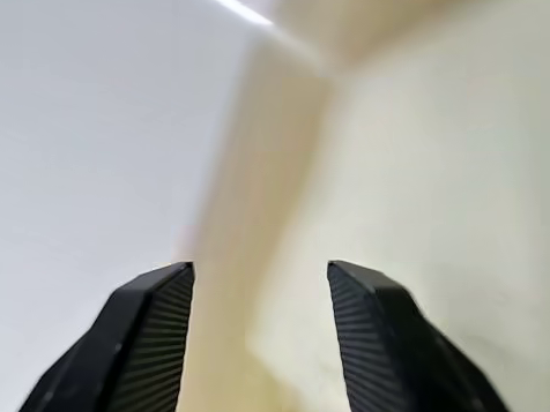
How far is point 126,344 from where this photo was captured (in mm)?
57

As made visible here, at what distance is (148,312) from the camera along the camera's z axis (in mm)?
65

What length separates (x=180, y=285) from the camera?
0.275 feet

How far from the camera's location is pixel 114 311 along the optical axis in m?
0.064

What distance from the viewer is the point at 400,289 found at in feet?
0.251

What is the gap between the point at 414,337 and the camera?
0.062 meters

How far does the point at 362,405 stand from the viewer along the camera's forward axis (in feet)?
0.237
